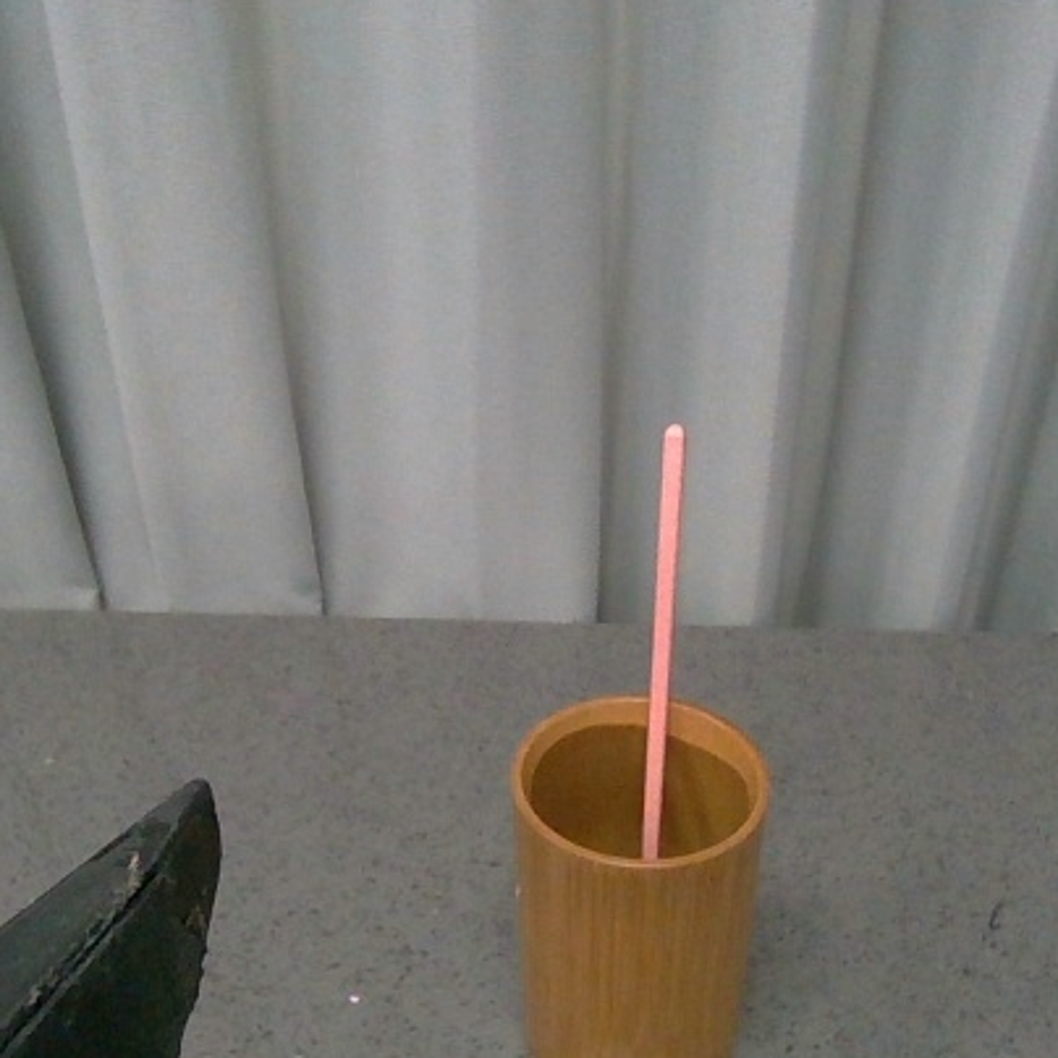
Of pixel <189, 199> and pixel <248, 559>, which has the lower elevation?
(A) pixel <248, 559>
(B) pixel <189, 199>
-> A
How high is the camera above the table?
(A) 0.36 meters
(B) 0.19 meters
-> A
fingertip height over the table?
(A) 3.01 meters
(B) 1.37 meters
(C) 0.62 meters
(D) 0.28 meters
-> D
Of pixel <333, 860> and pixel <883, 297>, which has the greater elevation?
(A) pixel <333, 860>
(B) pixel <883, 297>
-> B
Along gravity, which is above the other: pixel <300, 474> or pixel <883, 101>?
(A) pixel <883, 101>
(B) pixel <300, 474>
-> A
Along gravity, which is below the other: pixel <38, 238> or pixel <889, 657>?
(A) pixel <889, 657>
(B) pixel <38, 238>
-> A
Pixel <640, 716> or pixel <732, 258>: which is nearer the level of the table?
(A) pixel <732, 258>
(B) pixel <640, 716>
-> B
